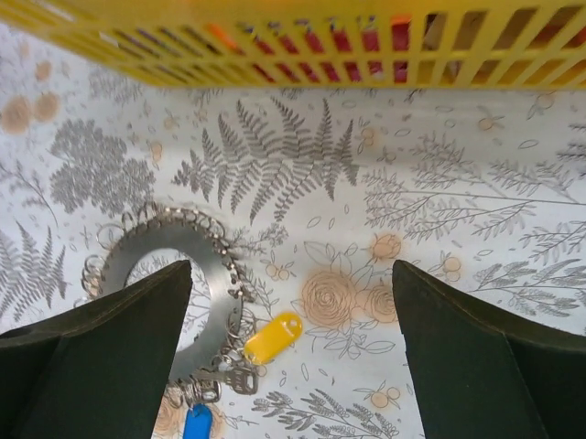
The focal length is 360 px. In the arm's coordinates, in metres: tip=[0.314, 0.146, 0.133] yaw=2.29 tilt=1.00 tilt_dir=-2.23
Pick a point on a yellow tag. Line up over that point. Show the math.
Yellow tag: pixel (273, 338)
Spot straight below the gripper: (339, 265)
Error right in the picture ≈ -0.050 m
Error up in the picture ≈ -0.055 m
Picture right, in the arm's axes = (cos(yaw), sin(yaw)) = (cos(2.29), sin(2.29)) = (-0.659, 0.752)
Picture up, in the arm's axes = (-sin(yaw), cos(yaw)) = (-0.752, -0.659)
Move = error right * picture right + error up * picture up = -0.050 * (-0.659, 0.752) + (-0.055) * (-0.752, -0.659) = (0.074, -0.001) m
Target = tip + move = (0.314, 0.146) + (0.074, -0.001) = (0.388, 0.145) m
Distance to move = sqrt(0.074^2 + (-0.001)^2) = 0.074 m
Lined up before moving (within 0.02 m)? 0.074 >= 0.02, so no
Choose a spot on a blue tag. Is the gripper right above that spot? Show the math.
Blue tag: pixel (198, 420)
Spot straight below the gripper: (339, 265)
Error right in the picture ≈ -0.113 m
Error up in the picture ≈ -0.123 m
Picture right, in the arm's axes = (cos(yaw), sin(yaw)) = (cos(2.29), sin(2.29)) = (-0.659, 0.752)
Picture up, in the arm's axes = (-sin(yaw), cos(yaw)) = (-0.752, -0.659)
Move = error right * picture right + error up * picture up = -0.113 * (-0.659, 0.752) + (-0.123) * (-0.752, -0.659) = (0.167, -0.004) m
Target = tip + move = (0.314, 0.146) + (0.167, -0.004) = (0.481, 0.142) m
Distance to move = sqrt(0.167^2 + (-0.004)^2) = 0.167 m
Lined up (within 0.02 m)? 0.167 >= 0.02, so no
